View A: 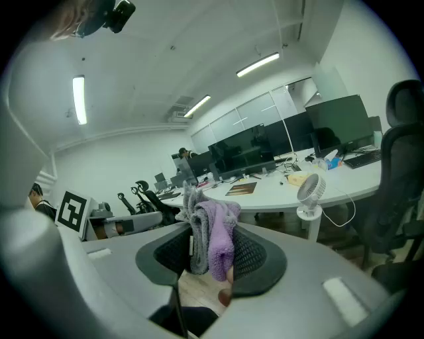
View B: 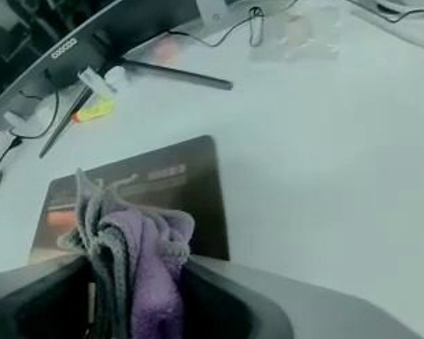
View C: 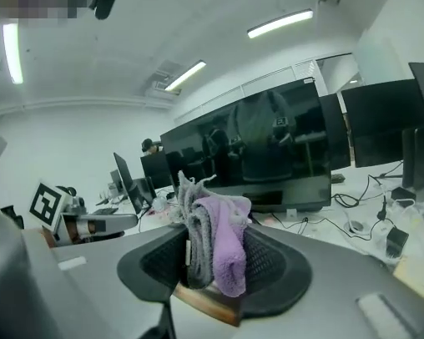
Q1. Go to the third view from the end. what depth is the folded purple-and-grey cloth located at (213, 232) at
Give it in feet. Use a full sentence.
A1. The distance from the camera to the folded purple-and-grey cloth located at (213, 232) is 0.3 feet.

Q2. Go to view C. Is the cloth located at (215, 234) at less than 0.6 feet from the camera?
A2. Yes.

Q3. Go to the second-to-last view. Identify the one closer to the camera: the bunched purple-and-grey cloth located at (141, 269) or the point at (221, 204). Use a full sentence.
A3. Comparing the bunched purple-and-grey cloth located at (141, 269) with the point at (221, 204), the nearer to the camera is the bunched purple-and-grey cloth located at (141, 269).

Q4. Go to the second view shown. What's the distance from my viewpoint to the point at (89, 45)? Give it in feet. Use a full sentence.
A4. The camera's distance to the point at (89, 45) comes out to 0.8 feet.

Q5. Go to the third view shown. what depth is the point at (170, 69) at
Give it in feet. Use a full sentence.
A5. The distance between the lens and the point at (170, 69) is 9.0 feet.

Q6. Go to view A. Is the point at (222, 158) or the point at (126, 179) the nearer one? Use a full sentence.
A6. The point at (222, 158) and the point at (126, 179) differ in depth, and the closer of them is the point at (222, 158).

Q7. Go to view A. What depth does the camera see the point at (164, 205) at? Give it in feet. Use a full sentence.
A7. The depth of the point at (164, 205) is 4.6 feet.

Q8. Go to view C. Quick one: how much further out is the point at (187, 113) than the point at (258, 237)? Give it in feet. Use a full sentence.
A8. Along the viewing axis, the point at (187, 113) lies beyond the point at (258, 237) by 11.8 feet.

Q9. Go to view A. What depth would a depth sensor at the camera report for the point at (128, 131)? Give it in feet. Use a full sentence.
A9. The camera sees the point at (128, 131) at a depth of 9.0 feet.

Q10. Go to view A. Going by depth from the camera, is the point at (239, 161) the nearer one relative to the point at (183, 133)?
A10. Yes.

